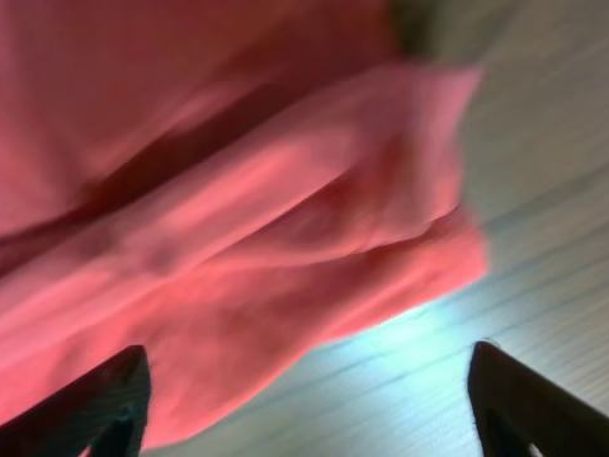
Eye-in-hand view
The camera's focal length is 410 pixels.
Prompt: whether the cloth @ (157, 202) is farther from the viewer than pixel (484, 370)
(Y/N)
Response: Y

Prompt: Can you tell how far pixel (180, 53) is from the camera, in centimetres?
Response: 10.7 centimetres

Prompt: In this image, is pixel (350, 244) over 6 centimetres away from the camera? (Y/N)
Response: Y

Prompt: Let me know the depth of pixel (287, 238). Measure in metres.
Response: 0.123 metres

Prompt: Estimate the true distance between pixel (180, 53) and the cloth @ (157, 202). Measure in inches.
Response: 1.6 inches

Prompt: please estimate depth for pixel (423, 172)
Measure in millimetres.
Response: 113 millimetres

